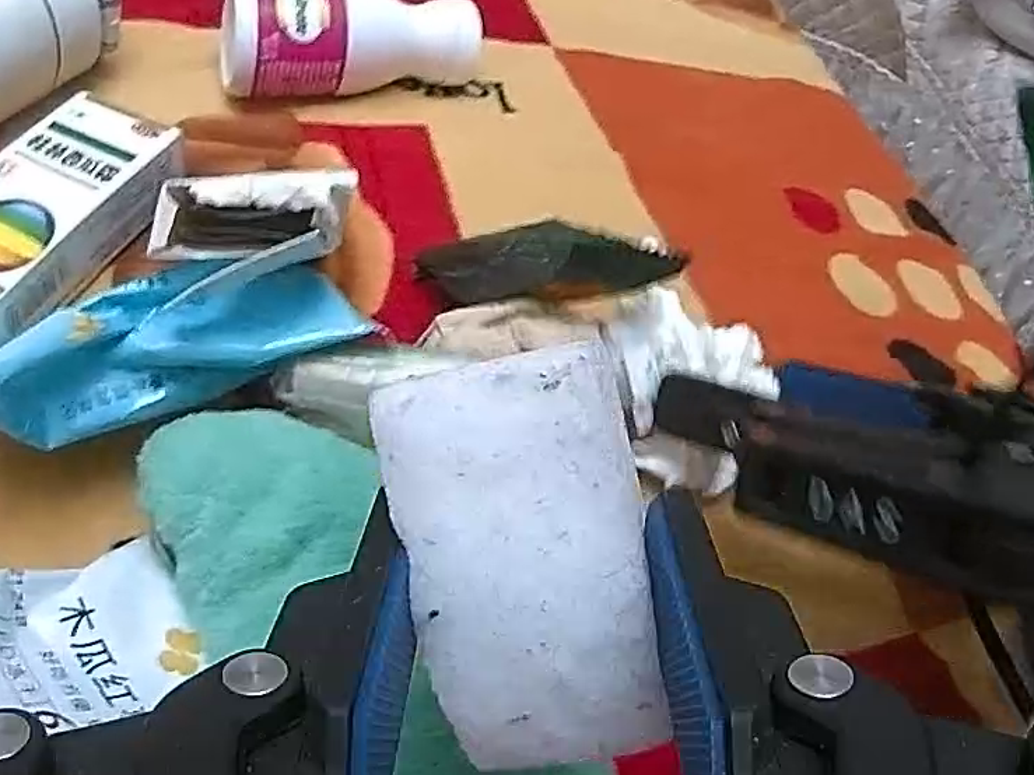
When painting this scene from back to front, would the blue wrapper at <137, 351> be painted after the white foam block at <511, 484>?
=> no
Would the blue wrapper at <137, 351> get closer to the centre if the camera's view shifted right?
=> no
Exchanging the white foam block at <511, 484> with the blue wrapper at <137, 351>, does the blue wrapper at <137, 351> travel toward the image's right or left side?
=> right
